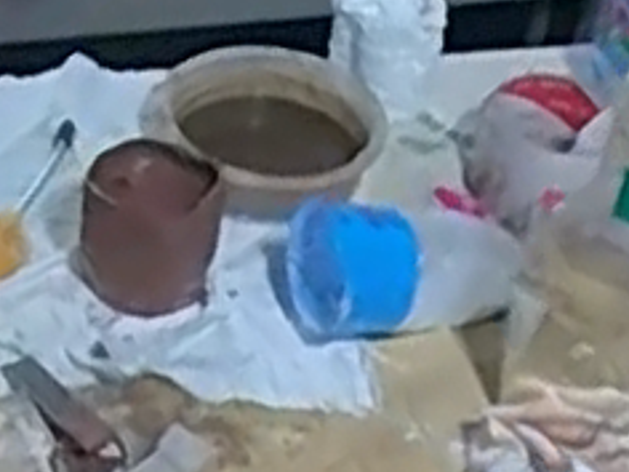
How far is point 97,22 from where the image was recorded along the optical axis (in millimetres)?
1899

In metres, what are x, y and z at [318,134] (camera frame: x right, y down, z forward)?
(0.002, -0.061, 0.973)

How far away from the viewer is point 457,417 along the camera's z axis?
30.92 inches

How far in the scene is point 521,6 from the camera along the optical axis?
83.18 inches

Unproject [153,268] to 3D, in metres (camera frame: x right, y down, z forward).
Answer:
(-0.080, 0.016, 0.799)

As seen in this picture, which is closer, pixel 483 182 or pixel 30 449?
pixel 30 449

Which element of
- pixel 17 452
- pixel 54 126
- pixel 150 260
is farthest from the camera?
pixel 54 126

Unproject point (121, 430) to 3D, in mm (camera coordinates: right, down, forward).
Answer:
(-88, 89, 726)

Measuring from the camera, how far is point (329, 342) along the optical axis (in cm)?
79.2

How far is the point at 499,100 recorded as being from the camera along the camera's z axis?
91.9cm

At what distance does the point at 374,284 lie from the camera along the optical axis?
0.78m

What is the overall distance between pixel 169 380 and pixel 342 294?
96 millimetres

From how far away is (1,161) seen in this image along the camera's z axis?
2.907ft

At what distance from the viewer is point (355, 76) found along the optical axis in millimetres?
949

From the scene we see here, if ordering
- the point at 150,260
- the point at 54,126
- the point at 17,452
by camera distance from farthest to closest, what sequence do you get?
the point at 54,126
the point at 150,260
the point at 17,452

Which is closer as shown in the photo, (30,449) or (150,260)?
(30,449)

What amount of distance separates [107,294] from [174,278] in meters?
0.04

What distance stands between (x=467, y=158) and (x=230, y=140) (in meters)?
0.14

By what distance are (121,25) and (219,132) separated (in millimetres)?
995

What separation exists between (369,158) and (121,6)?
1046mm

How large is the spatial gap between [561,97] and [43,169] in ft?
0.98

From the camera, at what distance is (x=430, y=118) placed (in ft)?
3.25
